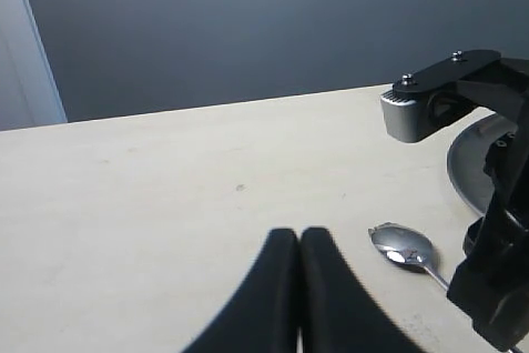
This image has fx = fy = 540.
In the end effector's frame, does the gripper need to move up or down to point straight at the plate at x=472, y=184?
Down

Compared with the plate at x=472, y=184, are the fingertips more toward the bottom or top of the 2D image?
Bottom

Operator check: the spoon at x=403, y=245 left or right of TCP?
Right

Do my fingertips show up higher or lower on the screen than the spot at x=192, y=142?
Lower

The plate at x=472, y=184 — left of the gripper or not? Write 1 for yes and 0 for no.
0

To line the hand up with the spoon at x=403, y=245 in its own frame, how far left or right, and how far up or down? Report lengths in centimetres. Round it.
Right by 8 centimetres and down by 16 centimetres

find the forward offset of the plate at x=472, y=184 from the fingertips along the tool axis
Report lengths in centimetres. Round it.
Roughly 32 centimetres

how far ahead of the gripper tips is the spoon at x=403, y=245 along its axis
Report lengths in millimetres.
Roughly 251 millimetres

